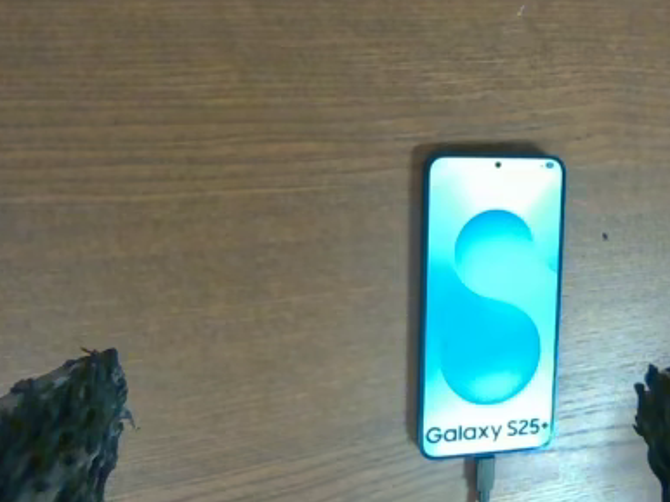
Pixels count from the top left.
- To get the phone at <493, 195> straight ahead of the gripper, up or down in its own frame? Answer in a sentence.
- For pointing at the phone at <493, 195>, the required vertical shift in gripper coordinates is down.
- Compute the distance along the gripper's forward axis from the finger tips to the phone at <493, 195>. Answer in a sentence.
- The gripper's remaining advance to be level with the phone at <493, 195> is 0.188 metres.
